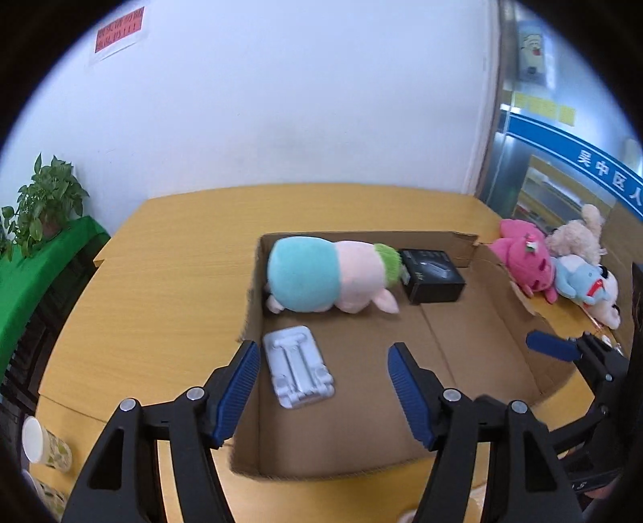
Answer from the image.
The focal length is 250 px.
Not the length, the width: how wide is the silver folding stand at 299,370? Answer: 6.5 centimeters
Estimate depth: the wooden table at 161,258. Answer: 46.7 centimeters
I'm trying to figure out if the black box at 432,280 or the silver folding stand at 299,370 is closer to the camera. Which? Answer: The silver folding stand
